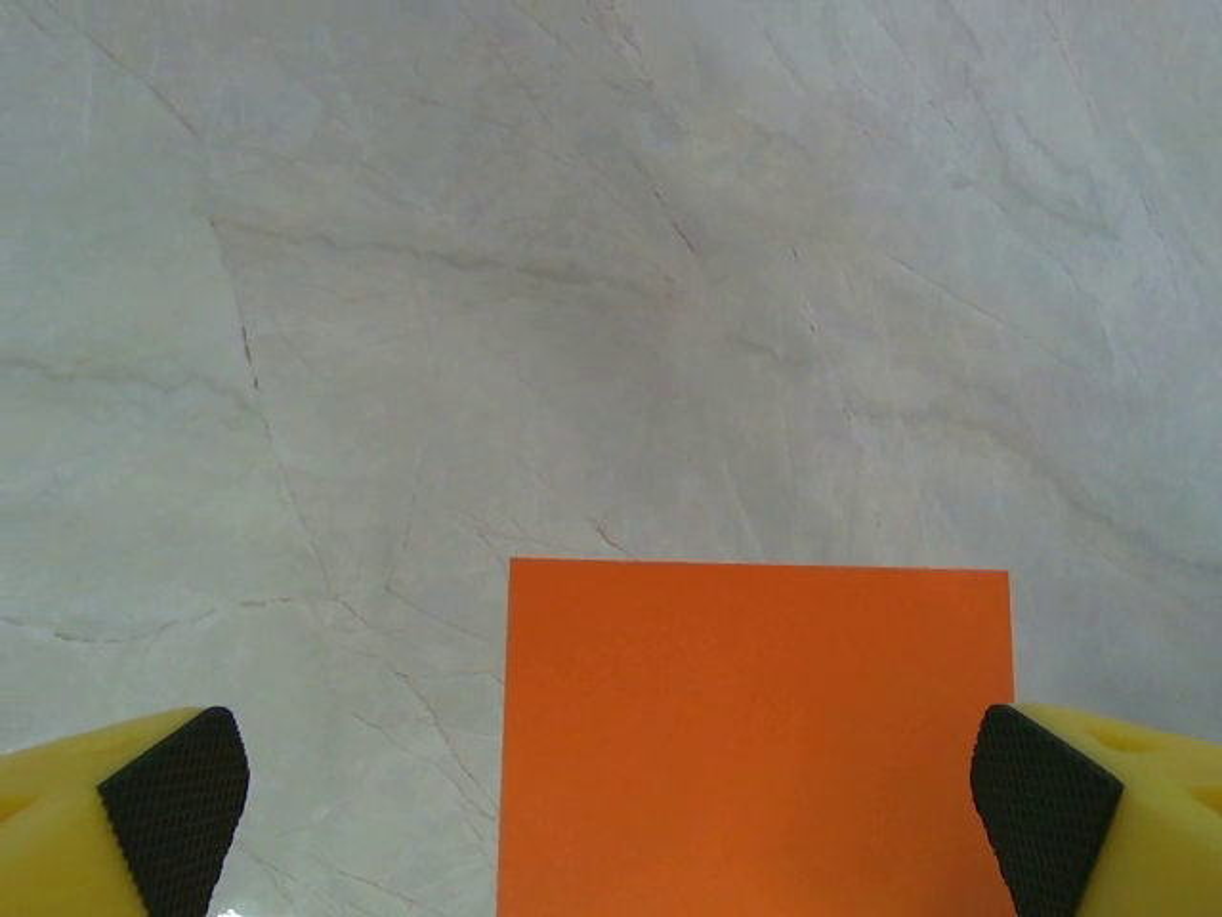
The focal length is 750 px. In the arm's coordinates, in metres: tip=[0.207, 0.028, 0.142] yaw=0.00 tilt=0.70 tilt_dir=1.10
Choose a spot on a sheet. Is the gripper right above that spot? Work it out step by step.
Sheet: pixel (757, 736)
Where the gripper would land: (443, 655)
Offset right in the image ≈ 0.100 m
Offset up in the image ≈ -0.030 m
Image right, in the arm's axes = (cos(yaw), sin(yaw)) = (cos(0.00), sin(0.00)) = (1.000, 0.000)
Image up, in the arm's axes = (-sin(yaw), cos(yaw)) = (0.000, 1.000)
Move = offset right · image right + offset up · image up = 0.100 · (1.000, 0.000) + (-0.030) · (0.000, 1.000) = (0.100, -0.030) m
Target = tip + move = (0.207, 0.028) + (0.100, -0.030) = (0.307, -0.002) m
Length of the move = √(0.100² + (-0.030)²) = 0.104 m
Lined up (within 0.02 m)? 0.104 ≥ 0.02, so no
